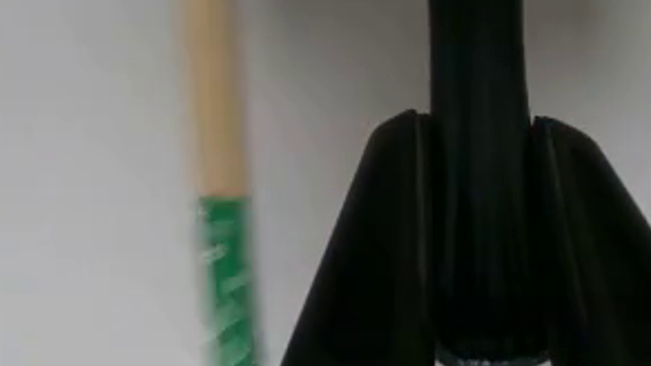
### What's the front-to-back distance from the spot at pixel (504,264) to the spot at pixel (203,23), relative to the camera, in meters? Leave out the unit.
0.085

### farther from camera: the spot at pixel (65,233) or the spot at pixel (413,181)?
spot at pixel (65,233)

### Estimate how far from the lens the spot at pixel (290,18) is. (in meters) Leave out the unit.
0.195

